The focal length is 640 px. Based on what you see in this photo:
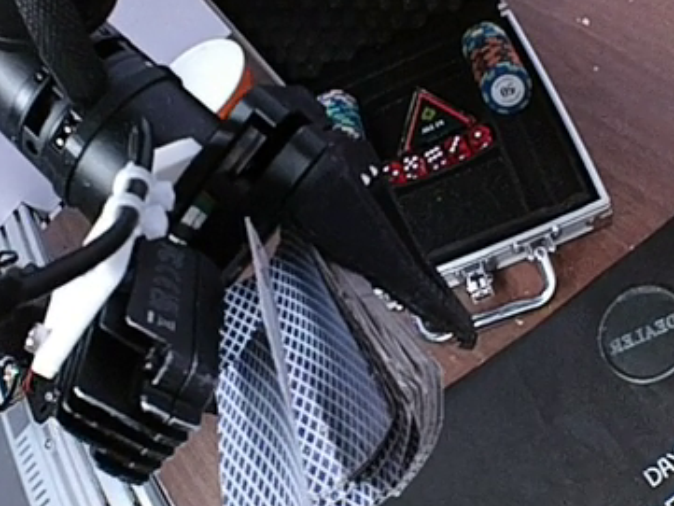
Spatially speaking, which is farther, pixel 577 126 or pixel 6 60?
pixel 577 126

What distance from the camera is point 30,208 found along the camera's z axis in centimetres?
75.5

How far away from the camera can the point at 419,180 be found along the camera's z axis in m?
0.482

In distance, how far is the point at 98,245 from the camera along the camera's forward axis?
0.117 metres

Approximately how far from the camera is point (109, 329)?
0.112 m

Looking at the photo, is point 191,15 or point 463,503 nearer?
point 463,503

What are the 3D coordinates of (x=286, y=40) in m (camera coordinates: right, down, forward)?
(-0.040, -0.173, 0.494)

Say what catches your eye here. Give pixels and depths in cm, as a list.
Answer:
- deck [342,406]: 13.8 cm

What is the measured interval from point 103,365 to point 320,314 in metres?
0.056

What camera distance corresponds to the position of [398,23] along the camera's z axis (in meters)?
0.504

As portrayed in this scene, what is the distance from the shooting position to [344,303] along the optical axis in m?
0.171

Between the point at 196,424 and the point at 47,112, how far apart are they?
4.90 inches

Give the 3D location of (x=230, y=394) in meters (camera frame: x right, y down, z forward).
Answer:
(-0.025, 0.035, 0.150)

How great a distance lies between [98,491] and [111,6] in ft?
1.499

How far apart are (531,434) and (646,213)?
0.169m

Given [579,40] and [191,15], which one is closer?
[579,40]

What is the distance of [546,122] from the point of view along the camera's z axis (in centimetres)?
44.9

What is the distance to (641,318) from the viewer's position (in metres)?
0.372
